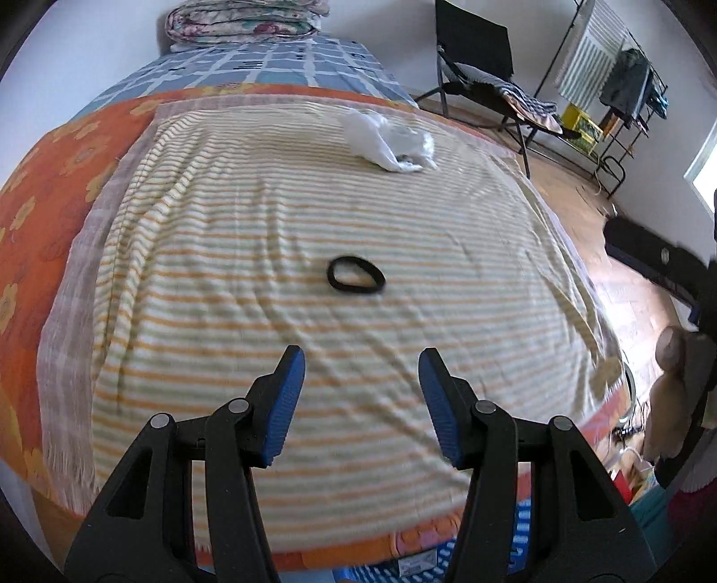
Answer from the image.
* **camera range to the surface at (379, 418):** 0.155 metres.
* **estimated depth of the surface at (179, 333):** 0.146 metres.
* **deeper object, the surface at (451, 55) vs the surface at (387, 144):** The surface at (451, 55).
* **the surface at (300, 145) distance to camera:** 0.277 metres.
